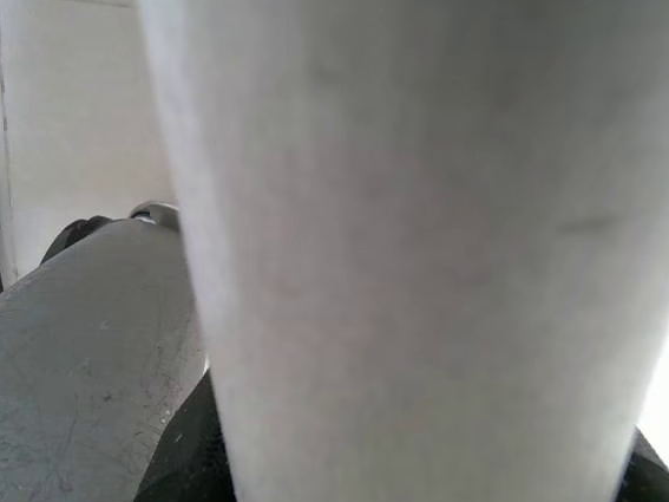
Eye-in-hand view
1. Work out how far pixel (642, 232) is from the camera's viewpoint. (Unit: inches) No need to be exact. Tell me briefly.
Seen from the camera, pixel (642, 232) lies at a depth of 2 in.
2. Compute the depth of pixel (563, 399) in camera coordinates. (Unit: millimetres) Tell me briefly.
Relative to the camera, pixel (563, 399) sits at a depth of 54 mm.
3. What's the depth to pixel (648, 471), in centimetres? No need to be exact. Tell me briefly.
The camera is separated from pixel (648, 471) by 6 cm.
